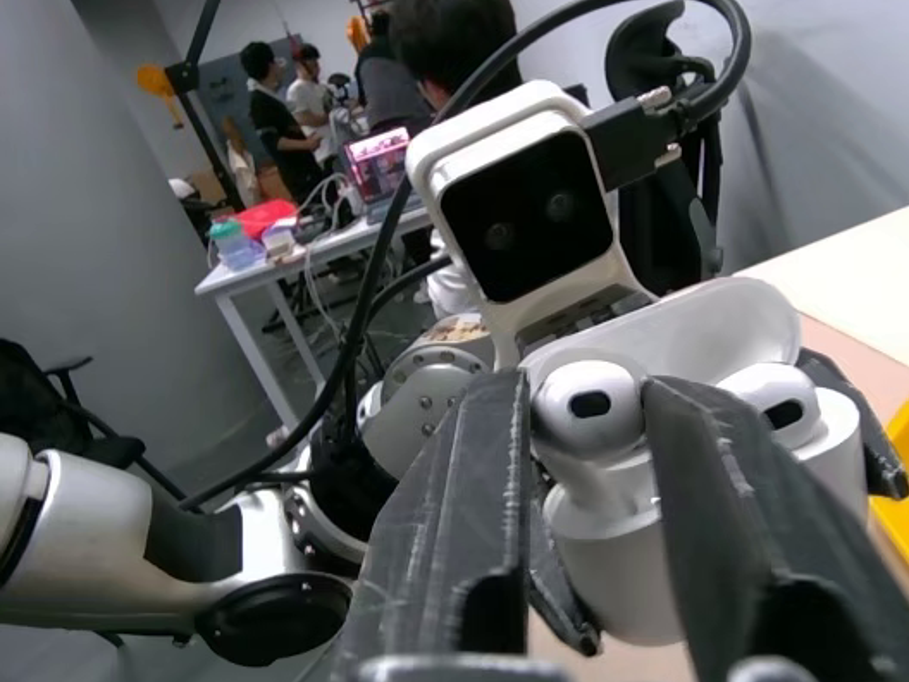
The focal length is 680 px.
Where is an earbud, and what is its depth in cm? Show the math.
Position in the image: (587, 407)
Opposite edges: (583, 362), (592, 460)
Size in the image = sqrt((592 - 583)^2 + (460 - 362)^2) = 98 px
Real size ≈ 1.5 cm
Depth = focal length * real size / size in the image = 680 * 1.5 / 98 = 10.4 cm
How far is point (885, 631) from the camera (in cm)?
5.7
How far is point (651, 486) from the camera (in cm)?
11.4
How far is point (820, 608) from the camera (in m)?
0.06
